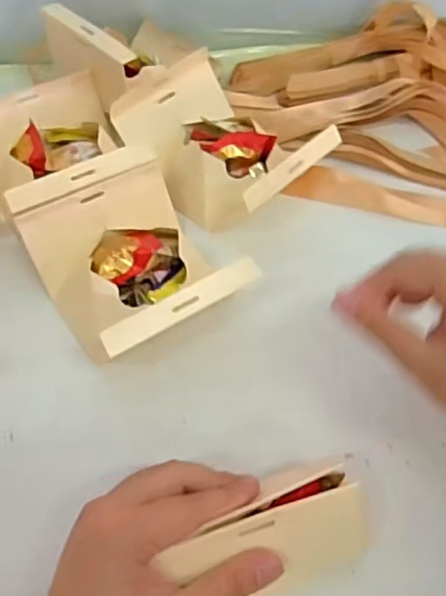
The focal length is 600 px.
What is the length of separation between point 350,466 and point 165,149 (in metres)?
0.34

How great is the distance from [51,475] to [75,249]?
0.18 meters

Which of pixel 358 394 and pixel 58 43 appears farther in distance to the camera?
pixel 58 43

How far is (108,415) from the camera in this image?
1.496 ft

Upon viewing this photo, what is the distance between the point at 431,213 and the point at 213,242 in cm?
21.6

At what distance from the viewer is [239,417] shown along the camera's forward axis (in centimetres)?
44.9

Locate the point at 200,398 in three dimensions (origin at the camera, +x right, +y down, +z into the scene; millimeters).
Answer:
(-17, 76, 458)

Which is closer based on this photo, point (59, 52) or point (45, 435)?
point (45, 435)

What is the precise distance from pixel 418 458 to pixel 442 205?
0.27 metres

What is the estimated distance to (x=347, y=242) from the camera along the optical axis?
555 millimetres

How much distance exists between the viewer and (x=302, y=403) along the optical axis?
1.484 ft

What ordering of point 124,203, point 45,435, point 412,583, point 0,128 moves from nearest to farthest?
point 412,583
point 45,435
point 124,203
point 0,128

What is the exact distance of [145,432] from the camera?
1.468ft

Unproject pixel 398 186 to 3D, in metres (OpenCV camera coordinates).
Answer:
(0.175, -0.111, 0.593)

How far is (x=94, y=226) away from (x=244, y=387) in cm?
18.1

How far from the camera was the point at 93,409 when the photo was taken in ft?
1.51

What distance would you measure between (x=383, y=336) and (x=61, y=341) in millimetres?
259

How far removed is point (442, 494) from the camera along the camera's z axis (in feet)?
1.38

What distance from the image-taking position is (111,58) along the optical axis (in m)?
0.54

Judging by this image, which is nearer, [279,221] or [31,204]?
[31,204]

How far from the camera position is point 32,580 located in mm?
385

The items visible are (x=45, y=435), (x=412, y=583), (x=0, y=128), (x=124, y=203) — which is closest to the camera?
(x=412, y=583)

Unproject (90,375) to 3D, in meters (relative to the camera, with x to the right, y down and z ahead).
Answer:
(-0.102, 0.060, 0.474)
